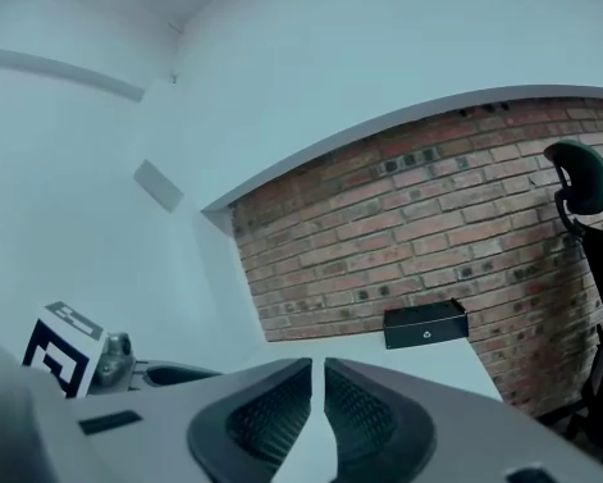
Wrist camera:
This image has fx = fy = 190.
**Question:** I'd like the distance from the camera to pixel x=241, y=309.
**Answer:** ~812 mm

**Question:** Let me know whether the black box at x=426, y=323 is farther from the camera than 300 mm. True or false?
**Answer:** true

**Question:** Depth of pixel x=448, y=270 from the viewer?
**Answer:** ~528 mm

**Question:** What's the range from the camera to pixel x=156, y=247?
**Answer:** ~720 mm

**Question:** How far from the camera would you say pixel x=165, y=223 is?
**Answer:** ~786 mm

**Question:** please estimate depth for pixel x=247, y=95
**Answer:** ~684 mm

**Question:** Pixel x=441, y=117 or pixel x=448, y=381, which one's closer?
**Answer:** pixel x=448, y=381

